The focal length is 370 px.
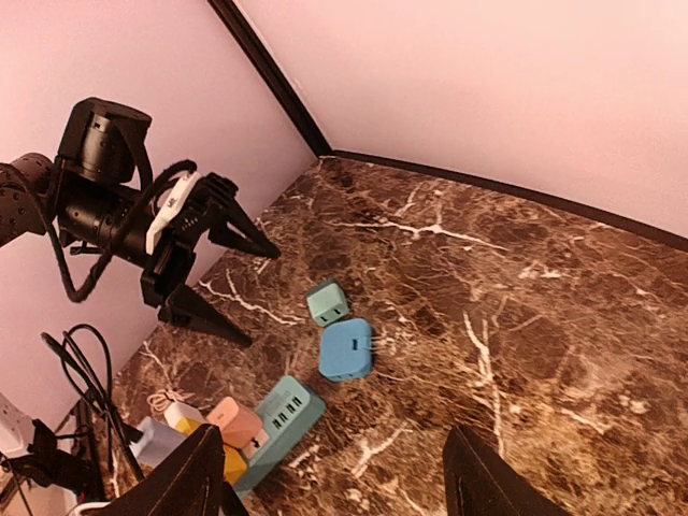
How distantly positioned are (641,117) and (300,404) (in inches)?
17.04

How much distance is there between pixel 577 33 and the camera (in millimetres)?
231

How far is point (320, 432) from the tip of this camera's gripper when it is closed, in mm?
281

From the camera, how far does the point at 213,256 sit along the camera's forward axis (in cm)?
69.9

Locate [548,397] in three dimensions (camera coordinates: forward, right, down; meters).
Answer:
(0.259, 0.180, 0.116)

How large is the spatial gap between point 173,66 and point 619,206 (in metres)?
0.708

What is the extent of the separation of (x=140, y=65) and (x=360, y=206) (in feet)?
1.496

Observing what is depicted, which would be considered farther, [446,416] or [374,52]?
[374,52]

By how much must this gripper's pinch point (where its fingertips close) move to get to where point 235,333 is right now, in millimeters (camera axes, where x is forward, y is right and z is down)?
(218, -86, 13)

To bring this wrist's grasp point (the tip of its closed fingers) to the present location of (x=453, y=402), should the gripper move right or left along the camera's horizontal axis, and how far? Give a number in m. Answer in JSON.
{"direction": "right", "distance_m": 0.106}

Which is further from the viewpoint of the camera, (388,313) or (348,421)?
(388,313)

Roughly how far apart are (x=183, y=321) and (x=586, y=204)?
1.471 feet

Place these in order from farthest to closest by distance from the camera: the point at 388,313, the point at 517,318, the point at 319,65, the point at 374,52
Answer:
the point at 319,65 > the point at 374,52 > the point at 388,313 > the point at 517,318

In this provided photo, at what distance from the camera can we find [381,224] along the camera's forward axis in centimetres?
50.4

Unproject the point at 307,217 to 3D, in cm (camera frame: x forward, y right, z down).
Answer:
(60.5, -4.3, -6.8)

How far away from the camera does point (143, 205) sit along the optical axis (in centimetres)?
27.0

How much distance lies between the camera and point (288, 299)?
501 millimetres

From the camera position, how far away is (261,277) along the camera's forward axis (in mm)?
561

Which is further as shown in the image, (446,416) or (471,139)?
(471,139)

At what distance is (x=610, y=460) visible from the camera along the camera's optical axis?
198 mm

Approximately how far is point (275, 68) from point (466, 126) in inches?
15.75

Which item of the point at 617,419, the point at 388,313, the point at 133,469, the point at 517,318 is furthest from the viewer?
the point at 388,313

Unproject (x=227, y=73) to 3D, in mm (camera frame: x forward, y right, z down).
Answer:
(617, -201, -350)

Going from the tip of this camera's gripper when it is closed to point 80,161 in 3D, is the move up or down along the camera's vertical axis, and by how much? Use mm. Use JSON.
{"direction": "up", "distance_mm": 132}

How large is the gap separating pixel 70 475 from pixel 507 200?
2.478 ft

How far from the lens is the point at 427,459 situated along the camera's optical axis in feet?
0.915

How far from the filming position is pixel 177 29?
1.744ft
